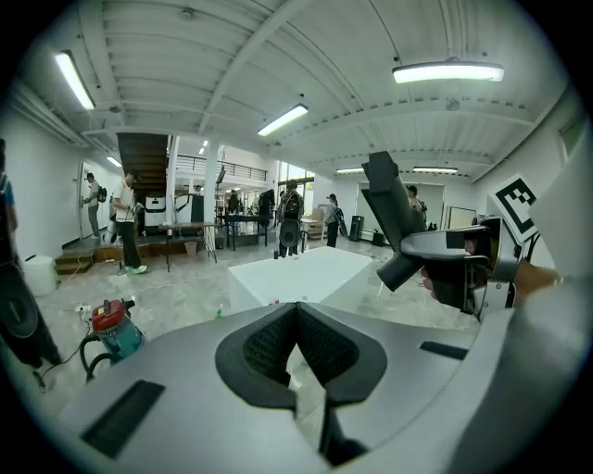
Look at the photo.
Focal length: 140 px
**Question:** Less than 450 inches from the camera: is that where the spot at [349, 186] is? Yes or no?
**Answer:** yes

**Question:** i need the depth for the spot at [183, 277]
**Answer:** Somewhere near 178.7 centimeters.

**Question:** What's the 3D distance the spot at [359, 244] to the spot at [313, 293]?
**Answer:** Straight line: 405.2 centimeters.

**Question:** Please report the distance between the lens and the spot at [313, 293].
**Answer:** Depth: 85.1 centimeters.

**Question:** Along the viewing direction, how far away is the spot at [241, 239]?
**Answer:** Its depth is about 366.1 centimeters.

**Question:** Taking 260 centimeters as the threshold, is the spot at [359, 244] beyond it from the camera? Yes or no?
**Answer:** yes

